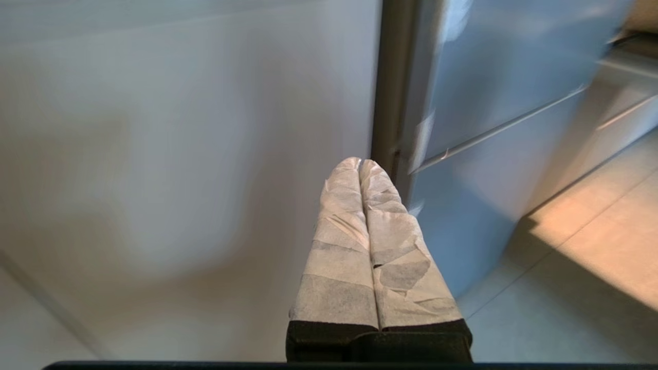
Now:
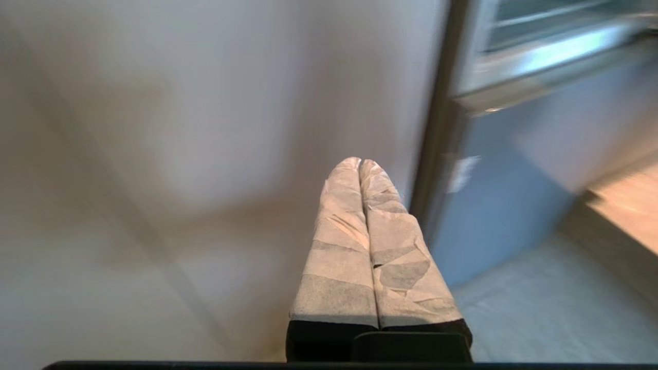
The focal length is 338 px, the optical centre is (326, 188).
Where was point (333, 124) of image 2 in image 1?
[280, 185]
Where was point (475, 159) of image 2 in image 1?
[422, 206]
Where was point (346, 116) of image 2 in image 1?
[293, 177]
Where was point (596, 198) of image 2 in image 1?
[535, 224]
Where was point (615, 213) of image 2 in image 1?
[553, 236]
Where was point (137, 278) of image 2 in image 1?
out of view
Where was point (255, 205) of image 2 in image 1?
[204, 274]
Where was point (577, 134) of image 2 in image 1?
[511, 173]
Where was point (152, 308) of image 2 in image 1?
out of view
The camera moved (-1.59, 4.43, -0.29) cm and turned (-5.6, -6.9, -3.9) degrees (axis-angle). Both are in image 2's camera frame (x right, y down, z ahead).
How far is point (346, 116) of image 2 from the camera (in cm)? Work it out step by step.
Match in image 1: (293, 177)
Lens distortion: small
Corrected for the turn = (293, 177) rotated by (5.6, 6.9, 3.9) degrees = (336, 143)
Parallax in y = 143 - 116 = 27 px
Pixels from centre = 143 - 188 = -45 px
Depth = (focal length * move down - pixels from centre * move ahead) / parallax = (338 * 4.43 - (-45) * (-0.29)) / 27 = (1497.34 - 13.05) / 27 = 1484.29 / 27 = 55.0 cm
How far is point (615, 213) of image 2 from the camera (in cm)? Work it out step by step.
Match in image 1: (553, 236)
Lens distortion: small
Corrected for the turn = (553, 236) rotated by (5.6, 6.9, 3.9) degrees = (611, 224)
Parallax in y = 224 - 213 = 11 px
Pixels from centre = 224 - 188 = 36 px
Depth = (focal length * move down - pixels from centre * move ahead) / parallax = (338 * 4.43 - 36 * (-0.29)) / 11 = (1497.34 - (-10.44)) / 11 = 1507.78 / 11 = 137.1 cm
